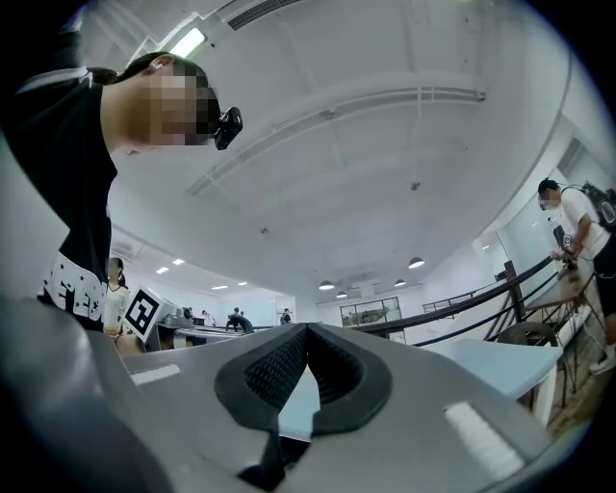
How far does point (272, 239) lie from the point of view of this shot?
Roughly 4.45 meters from the viewpoint.

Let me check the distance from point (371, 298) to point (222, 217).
My estimate is 7.46 meters.

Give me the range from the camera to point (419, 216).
3.87 meters or so.

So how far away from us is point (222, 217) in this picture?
The camera is 3.12 meters from point (222, 217).

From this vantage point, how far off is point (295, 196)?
It's 3.16 meters away.

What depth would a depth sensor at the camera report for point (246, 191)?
It's about 2.83 meters away.

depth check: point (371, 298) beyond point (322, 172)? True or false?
True

